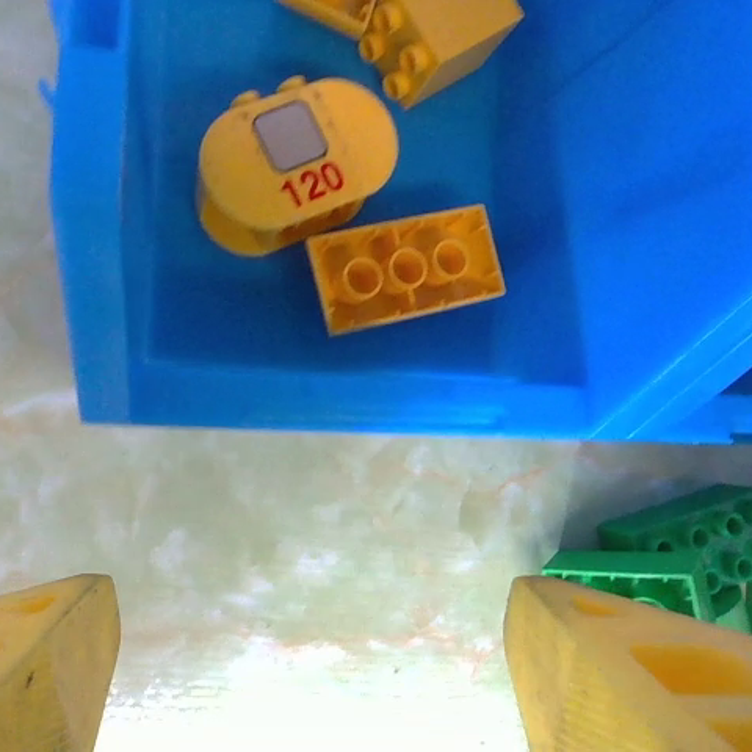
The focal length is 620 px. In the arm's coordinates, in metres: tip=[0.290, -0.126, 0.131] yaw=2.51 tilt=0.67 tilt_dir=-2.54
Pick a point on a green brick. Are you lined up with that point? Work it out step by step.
Green brick: pixel (723, 524)
Going straight down, the gripper lands at: (226, 501)
Offset right in the picture: about 0.180 m
Offset up in the picture: about -0.009 m
Picture right, in the arm's axes = (cos(yaw), sin(yaw)) = (cos(2.51), sin(2.51)) = (-0.807, 0.590)
Picture up, in the arm's axes = (-sin(yaw), cos(yaw)) = (-0.590, -0.807)
Move = offset right * picture right + offset up * picture up = 0.180 * (-0.807, 0.590) + (-0.009) * (-0.590, -0.807) = (-0.140, 0.113) m
Goal = tip + move = (0.290, -0.126) + (-0.140, 0.113) = (0.150, -0.013) m
Distance to move = sqrt((-0.140)^2 + 0.113^2) = 0.180 m
Lined up (within 0.02 m)? 0.180 >= 0.02, so no
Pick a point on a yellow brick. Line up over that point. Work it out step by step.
Yellow brick: pixel (389, 273)
Going straight down, the gripper lands at: (226, 501)
Offset right in the picture: about 0.047 m
Offset up in the picture: about 0.074 m
Picture right, in the arm's axes = (cos(yaw), sin(yaw)) = (cos(2.51), sin(2.51)) = (-0.807, 0.590)
Picture up, in the arm's axes = (-sin(yaw), cos(yaw)) = (-0.590, -0.807)
Move = offset right * picture right + offset up * picture up = 0.047 * (-0.807, 0.590) + 0.074 * (-0.590, -0.807) = (-0.082, -0.032) m
Goal = tip + move = (0.290, -0.126) + (-0.082, -0.032) = (0.208, -0.158) m
Distance to move = sqrt((-0.082)^2 + (-0.032)^2) = 0.088 m
Lined up already (within 0.02 m)? 0.088 >= 0.02, so no
